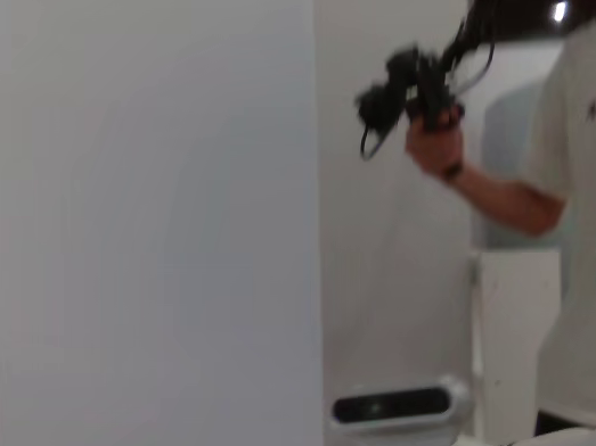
[request] the camera and the point at x=80, y=22 less than 1.4 meters apart?
[reply] yes
[request] Judge whether the point at x=108, y=164 lies more than 2 meters away from the camera.
[reply] no
[request] How far is the point at x=158, y=388 to the point at x=108, y=164 in meters?
[reply] Straight line: 0.257 meters.
[request] Range to the point at x=448, y=363 in meters?
[reply] Somewhere near 1.791 meters.
[request] How far back from the lens is the point at x=262, y=304 in meters?
[reply] The point at x=262, y=304 sits about 0.792 meters away.
[request] What is the direct line distance between the point at x=149, y=142 and the point at x=80, y=22 in meters?
[reply] Somewhere around 0.151 meters.
